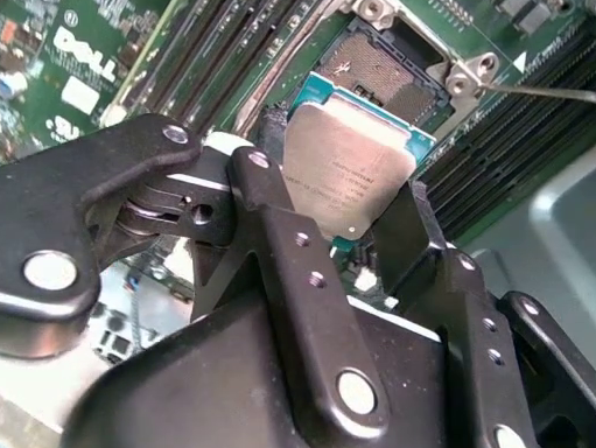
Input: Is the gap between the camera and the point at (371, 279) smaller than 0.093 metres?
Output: No.
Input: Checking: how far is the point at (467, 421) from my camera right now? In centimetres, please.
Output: 7.0 centimetres.
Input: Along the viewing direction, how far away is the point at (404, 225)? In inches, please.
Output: 5.5 inches.
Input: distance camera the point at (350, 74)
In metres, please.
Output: 0.180 metres.
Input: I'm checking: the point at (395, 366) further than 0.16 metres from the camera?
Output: No.
